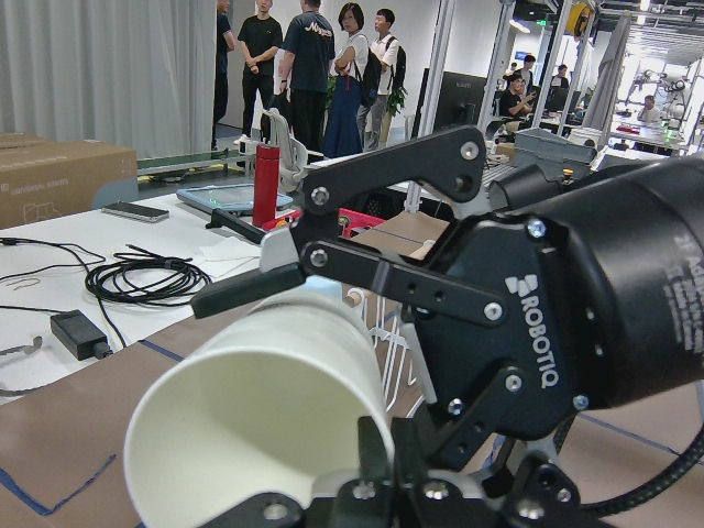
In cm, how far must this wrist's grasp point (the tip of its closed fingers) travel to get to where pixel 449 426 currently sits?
2.2

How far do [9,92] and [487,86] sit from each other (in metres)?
2.939

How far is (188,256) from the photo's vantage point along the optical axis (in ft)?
3.827

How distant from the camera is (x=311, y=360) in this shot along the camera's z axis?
13.1cm

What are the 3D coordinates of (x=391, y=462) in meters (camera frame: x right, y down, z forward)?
(0.009, 0.051, 0.131)

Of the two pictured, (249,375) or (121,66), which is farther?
(121,66)

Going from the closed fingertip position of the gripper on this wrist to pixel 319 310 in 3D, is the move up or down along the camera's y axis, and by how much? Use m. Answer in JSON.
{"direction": "up", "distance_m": 0.042}

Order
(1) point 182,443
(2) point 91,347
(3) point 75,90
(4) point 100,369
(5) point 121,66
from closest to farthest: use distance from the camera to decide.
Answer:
1. (1) point 182,443
2. (4) point 100,369
3. (2) point 91,347
4. (3) point 75,90
5. (5) point 121,66

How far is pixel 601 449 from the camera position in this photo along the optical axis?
628 millimetres

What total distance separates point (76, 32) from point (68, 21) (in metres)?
0.079

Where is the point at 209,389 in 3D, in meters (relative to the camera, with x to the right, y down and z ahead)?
(-0.051, 0.044, 0.181)

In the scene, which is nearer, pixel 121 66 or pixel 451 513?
pixel 451 513

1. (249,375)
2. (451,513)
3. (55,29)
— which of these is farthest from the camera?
(55,29)

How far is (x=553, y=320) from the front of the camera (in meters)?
0.168

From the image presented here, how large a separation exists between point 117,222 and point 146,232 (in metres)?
0.100

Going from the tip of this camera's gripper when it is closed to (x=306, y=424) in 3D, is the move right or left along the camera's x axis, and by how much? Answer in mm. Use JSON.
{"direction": "left", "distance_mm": 31}

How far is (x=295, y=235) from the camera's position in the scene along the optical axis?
160 mm

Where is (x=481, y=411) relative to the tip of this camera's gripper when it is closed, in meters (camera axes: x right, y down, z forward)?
(0.029, -0.010, 0.007)

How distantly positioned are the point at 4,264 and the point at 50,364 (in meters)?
0.394

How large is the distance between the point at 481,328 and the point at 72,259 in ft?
3.642

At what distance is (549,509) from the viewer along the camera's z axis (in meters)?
0.104

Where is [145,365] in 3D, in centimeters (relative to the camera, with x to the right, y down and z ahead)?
(-26.8, 12.8, 65.5)

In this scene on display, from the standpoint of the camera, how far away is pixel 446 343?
16.9 cm

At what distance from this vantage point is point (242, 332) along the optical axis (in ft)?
0.499

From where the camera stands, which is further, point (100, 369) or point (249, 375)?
point (100, 369)

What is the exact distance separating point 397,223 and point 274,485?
1195mm

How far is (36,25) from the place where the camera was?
10.346ft
